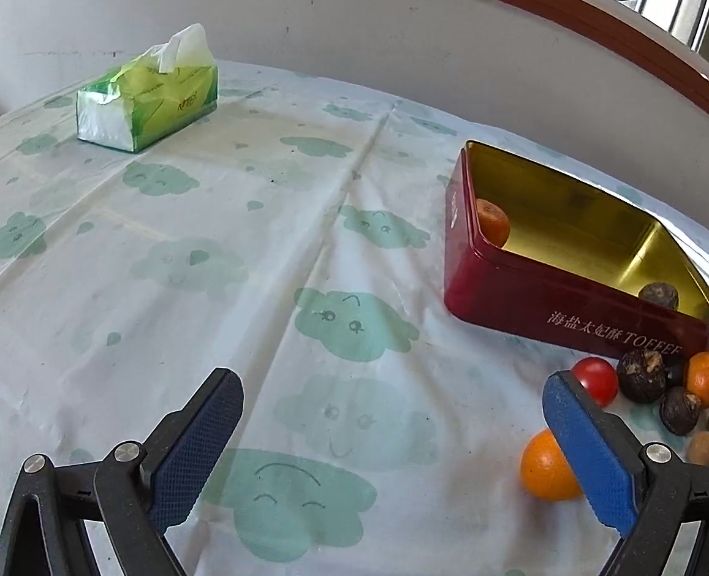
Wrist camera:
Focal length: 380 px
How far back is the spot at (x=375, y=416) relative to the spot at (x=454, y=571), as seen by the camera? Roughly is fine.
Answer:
0.05 m
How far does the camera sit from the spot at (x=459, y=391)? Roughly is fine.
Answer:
0.17 m
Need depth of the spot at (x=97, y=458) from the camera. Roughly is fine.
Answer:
0.11 m
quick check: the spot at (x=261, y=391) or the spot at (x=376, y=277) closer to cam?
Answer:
the spot at (x=261, y=391)
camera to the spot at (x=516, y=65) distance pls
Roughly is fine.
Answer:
0.55 m
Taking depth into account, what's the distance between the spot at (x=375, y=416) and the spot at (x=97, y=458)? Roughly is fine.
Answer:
0.12 m
